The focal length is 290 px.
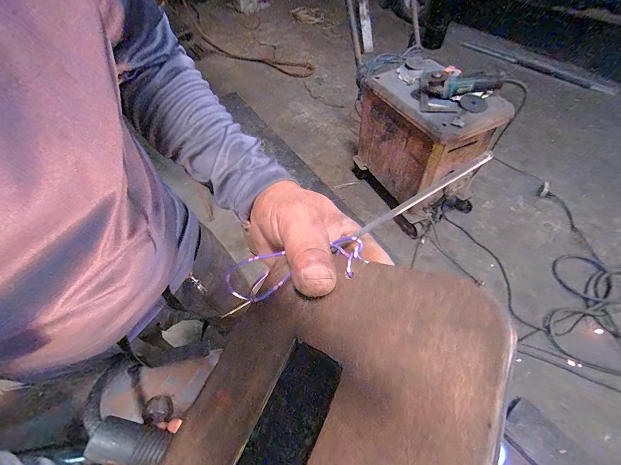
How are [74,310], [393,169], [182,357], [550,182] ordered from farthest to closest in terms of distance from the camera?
[550,182] → [393,169] → [182,357] → [74,310]

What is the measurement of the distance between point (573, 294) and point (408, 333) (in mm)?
1632

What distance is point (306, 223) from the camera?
191 millimetres

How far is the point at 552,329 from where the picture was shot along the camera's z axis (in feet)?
4.025

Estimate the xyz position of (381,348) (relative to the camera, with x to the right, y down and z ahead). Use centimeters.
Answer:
(3.4, 5.6, 14.2)

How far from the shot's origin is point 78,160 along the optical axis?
196 millimetres

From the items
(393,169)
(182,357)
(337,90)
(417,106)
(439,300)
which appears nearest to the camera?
(439,300)

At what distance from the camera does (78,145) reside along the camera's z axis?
7.58 inches

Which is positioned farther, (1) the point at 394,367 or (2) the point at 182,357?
(2) the point at 182,357

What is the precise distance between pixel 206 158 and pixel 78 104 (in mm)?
107

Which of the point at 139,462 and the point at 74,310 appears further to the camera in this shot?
the point at 139,462

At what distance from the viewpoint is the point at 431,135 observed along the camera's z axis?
3.795 feet

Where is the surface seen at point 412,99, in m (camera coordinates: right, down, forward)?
(0.426, -0.555, 1.223)

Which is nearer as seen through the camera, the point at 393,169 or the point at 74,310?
the point at 74,310

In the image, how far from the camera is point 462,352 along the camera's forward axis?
0.399 feet

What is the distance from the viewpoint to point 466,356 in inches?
4.72

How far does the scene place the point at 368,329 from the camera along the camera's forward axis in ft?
0.495

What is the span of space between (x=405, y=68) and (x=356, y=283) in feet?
5.034

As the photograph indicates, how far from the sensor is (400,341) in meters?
0.138

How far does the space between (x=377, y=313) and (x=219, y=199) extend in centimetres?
19.7

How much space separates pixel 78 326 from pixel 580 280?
1.789 meters

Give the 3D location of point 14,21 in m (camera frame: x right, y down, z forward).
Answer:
(-0.150, -0.107, 0.149)

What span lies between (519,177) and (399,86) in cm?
98.1
